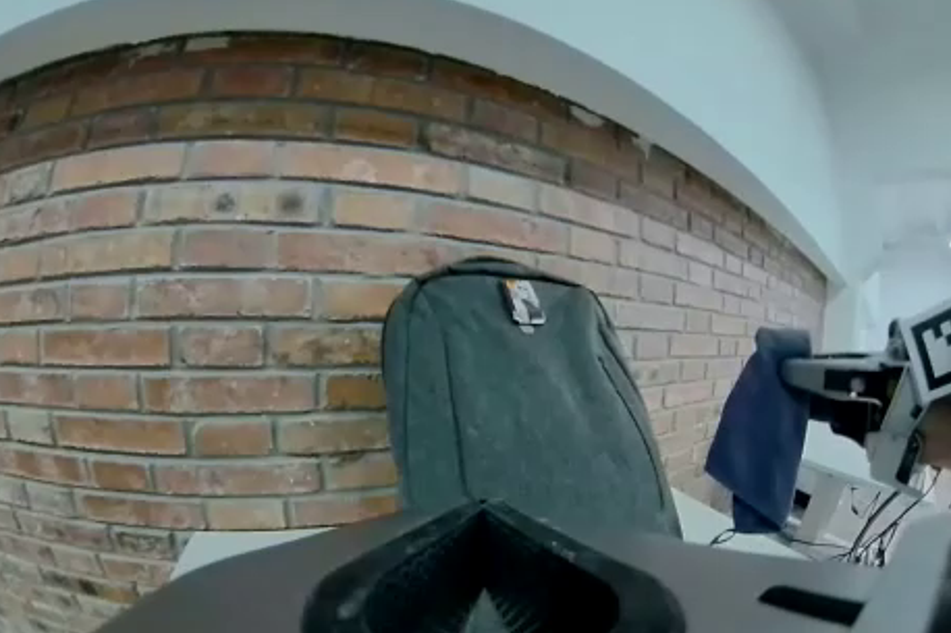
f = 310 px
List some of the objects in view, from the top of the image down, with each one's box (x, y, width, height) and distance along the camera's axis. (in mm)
dark gray backpack: [382, 257, 297, 281], 285 mm
white table: [673, 490, 137, 70], 402 mm

